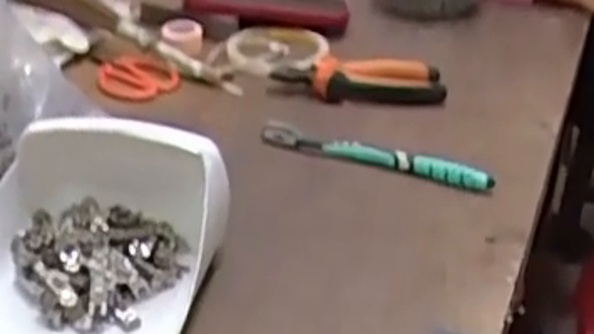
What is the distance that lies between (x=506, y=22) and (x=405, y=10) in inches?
4.55

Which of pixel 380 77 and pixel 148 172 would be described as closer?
pixel 148 172

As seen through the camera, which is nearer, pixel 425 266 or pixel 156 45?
pixel 425 266

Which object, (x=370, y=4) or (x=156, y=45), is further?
(x=370, y=4)

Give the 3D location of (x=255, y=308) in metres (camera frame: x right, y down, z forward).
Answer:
(-0.027, 0.090, 0.610)

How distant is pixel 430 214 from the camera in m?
0.70

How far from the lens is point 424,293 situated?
0.62 metres

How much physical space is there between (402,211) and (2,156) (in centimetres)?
29.6

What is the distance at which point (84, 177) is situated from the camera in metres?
0.65

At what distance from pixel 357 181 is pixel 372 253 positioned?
11.0 centimetres

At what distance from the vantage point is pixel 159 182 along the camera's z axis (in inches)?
24.85

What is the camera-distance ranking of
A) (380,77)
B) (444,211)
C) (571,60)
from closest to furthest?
(444,211) → (380,77) → (571,60)

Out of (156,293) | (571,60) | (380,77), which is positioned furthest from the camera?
(571,60)

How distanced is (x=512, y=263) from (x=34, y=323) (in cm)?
31.4

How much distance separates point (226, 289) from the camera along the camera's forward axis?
2.023ft

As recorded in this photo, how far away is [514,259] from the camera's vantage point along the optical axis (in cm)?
65.7

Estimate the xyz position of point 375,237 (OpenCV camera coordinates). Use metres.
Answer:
(0.055, 0.050, 0.675)

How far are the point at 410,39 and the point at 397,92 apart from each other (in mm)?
136

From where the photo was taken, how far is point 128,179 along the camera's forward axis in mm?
639

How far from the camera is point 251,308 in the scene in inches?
24.02

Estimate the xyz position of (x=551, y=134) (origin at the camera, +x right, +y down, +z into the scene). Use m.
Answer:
(0.217, -0.028, 0.837)

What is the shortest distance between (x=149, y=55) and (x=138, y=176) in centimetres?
28.0

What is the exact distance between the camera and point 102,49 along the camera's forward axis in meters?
0.92
